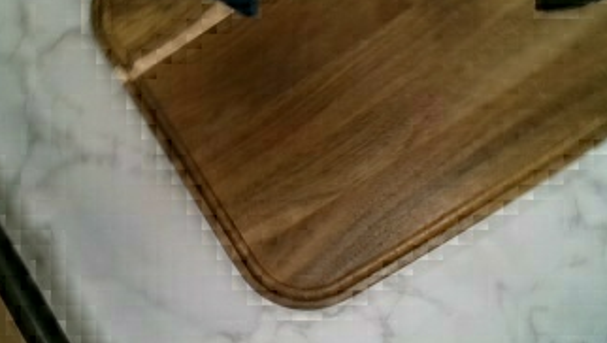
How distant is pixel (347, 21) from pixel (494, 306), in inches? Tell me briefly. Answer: ~9 in
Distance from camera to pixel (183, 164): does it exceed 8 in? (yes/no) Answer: yes
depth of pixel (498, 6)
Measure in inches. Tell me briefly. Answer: Approximately 17 in.
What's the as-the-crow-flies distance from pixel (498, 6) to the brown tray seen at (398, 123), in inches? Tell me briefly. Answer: Straight line: 4 in.
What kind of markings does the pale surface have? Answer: It has faint grey veins, like marble.
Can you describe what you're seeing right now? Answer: I see part of a brown wooden board with rounded corners and a groove along its edge, lying on a white marble-look surface, with small dark shapes at the top of the view.
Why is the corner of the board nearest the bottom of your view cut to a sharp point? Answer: It isn't sharp; that corner is rounded.
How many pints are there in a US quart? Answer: Two pints.
